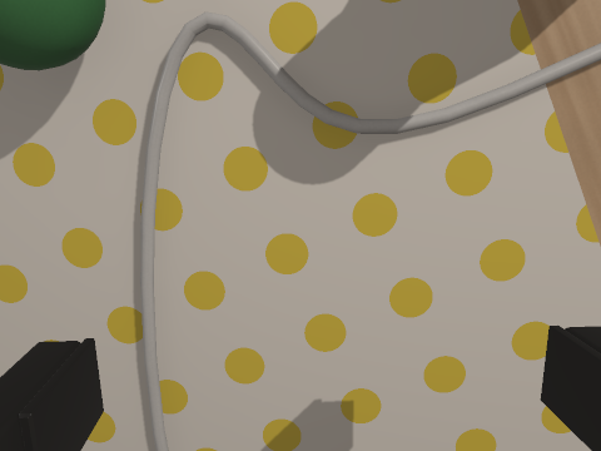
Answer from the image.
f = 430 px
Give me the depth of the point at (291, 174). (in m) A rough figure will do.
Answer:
The point at (291, 174) sits about 0.13 m away.
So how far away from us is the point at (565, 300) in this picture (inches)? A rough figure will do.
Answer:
It's about 6 in away.
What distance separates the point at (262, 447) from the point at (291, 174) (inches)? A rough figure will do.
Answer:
It comes to 4 in.
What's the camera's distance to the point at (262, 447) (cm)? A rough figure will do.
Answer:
15 cm or so.
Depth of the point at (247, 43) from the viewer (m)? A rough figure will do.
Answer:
Roughly 0.12 m from the viewpoint.
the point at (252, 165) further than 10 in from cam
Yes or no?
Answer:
no
